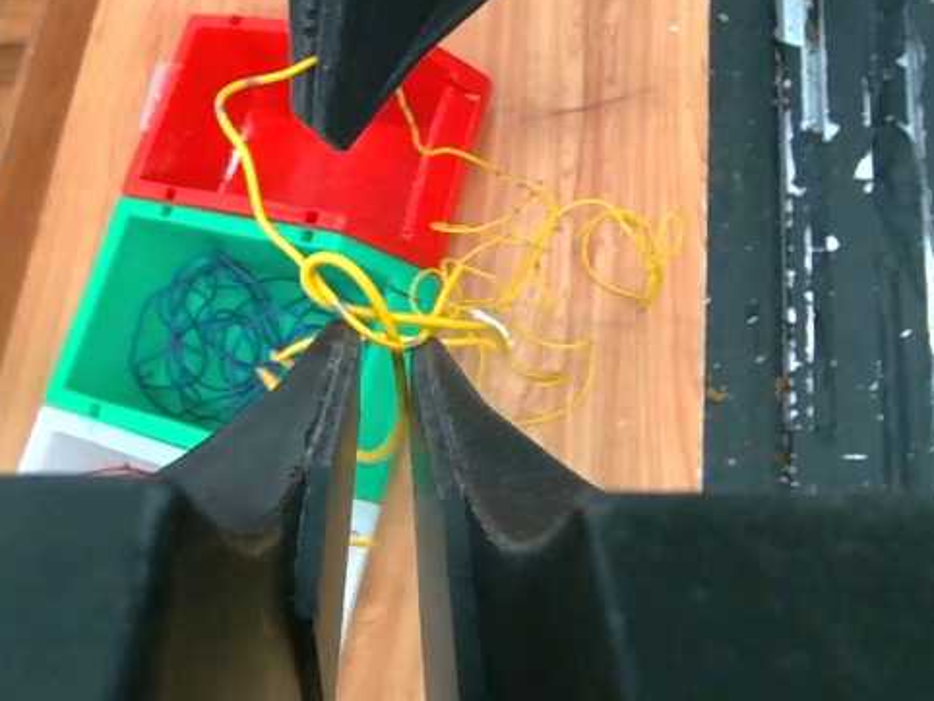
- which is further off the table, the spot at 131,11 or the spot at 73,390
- The spot at 73,390.
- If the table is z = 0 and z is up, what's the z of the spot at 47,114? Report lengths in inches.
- 0.7 inches.
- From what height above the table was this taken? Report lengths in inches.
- 17.4 inches.
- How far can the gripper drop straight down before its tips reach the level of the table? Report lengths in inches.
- 11.9 inches.
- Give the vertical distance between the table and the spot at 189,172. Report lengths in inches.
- 1.5 inches.
